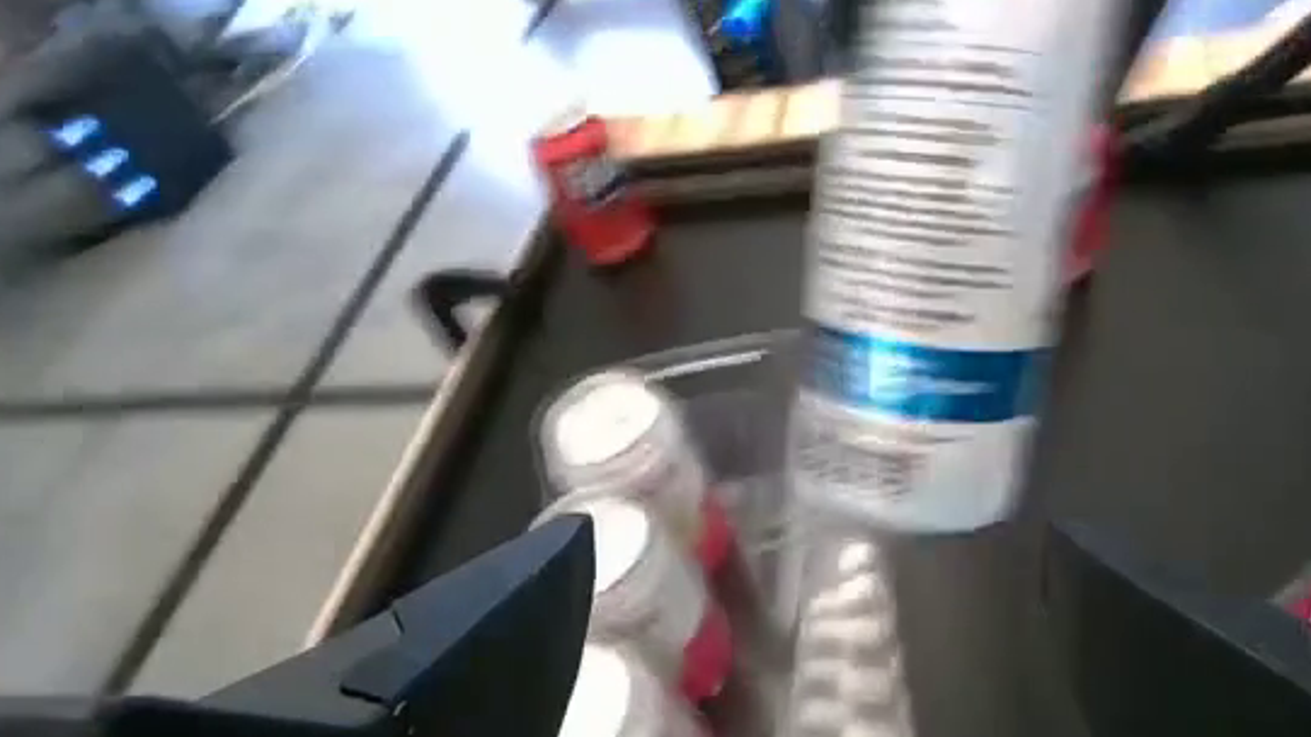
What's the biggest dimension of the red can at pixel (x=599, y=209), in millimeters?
121 mm
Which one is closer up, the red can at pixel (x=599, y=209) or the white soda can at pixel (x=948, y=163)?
The white soda can
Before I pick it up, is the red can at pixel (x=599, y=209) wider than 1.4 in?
Yes
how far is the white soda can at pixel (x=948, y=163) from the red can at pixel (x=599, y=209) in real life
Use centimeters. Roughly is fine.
51 cm
